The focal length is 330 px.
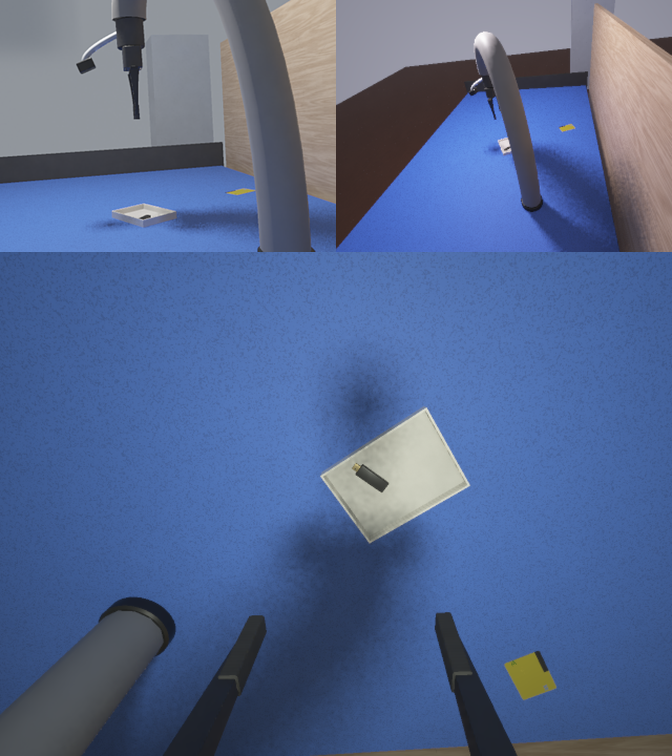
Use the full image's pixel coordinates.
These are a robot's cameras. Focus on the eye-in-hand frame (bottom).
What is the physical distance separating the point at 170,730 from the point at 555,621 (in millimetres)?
617

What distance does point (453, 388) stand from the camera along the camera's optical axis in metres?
0.323

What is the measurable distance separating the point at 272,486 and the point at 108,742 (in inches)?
21.49

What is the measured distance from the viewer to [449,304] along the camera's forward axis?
29.7 cm

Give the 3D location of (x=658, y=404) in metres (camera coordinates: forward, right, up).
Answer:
(0.307, 0.339, 0.105)

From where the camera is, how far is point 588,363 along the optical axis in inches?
11.82

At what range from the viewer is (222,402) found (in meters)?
0.352

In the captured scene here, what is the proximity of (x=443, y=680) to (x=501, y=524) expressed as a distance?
0.865 feet

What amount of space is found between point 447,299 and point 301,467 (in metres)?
0.220

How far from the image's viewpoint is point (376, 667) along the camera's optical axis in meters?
0.473

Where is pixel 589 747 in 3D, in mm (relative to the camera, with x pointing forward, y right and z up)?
(510, 431, -415)

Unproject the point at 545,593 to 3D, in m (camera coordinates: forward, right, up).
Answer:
(0.403, 0.277, -0.118)

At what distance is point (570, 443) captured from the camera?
330mm

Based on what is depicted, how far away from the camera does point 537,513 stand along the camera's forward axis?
14.31 inches

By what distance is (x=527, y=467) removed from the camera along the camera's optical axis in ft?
1.130

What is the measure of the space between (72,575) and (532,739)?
0.725m

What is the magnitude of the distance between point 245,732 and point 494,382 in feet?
2.054

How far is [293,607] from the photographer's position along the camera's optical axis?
1.458 feet
